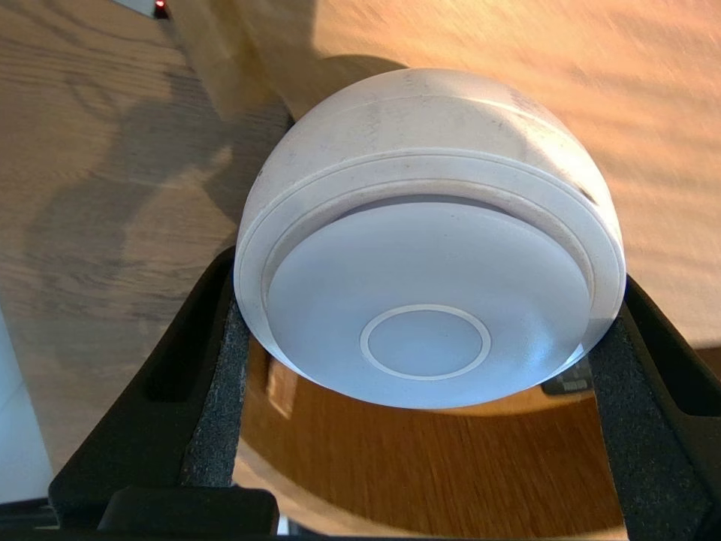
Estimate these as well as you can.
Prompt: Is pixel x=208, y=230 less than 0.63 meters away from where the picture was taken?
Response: No

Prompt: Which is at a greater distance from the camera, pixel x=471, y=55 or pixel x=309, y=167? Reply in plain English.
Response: Of pixel x=471, y=55 and pixel x=309, y=167, the one farther from the camera is pixel x=471, y=55.

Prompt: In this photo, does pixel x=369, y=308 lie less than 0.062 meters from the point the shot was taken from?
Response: No

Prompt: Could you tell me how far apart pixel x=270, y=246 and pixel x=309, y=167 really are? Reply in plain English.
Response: Pixel x=270, y=246 and pixel x=309, y=167 sit about 0.017 meters from each other.

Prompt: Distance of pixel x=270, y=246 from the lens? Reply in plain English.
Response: The depth of pixel x=270, y=246 is 0.093 meters.

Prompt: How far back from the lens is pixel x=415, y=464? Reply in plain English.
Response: In this image, the depth of pixel x=415, y=464 is roughly 0.319 meters.

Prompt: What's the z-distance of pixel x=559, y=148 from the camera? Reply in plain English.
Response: The image puts pixel x=559, y=148 at a depth of 0.085 meters.

